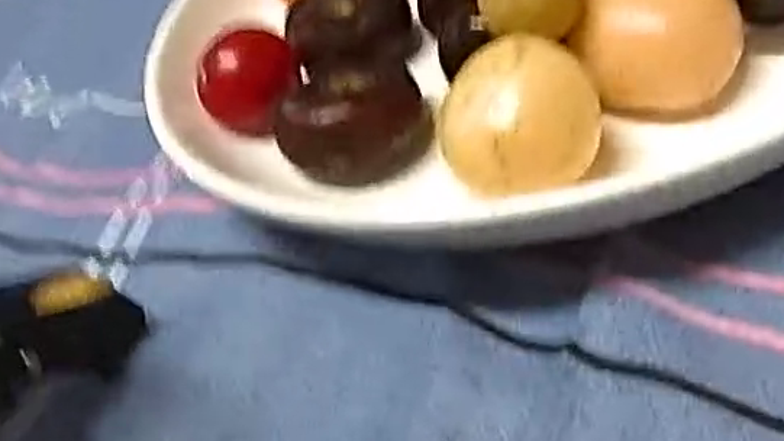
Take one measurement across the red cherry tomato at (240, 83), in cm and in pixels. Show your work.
True size ≈ 3.1 cm
Opposite edges: (220, 123), (269, 30)
Apparent size = sqrt((269 - 220)^2 + (123 - 30)^2) = 105 px
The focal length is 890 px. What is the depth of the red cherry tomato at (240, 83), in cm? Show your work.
Distance from the camera = focal length * true size / apparent size = 890 * 3.1 / 105 = 26.3 cm
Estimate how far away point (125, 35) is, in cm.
38.2
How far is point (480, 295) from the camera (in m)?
0.21
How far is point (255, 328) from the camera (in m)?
0.23
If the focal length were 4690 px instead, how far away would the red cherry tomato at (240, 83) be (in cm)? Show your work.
Distance from the camera = focal length * true size / apparent size = 4690 * 3.1 / 105 = 138.5 cm
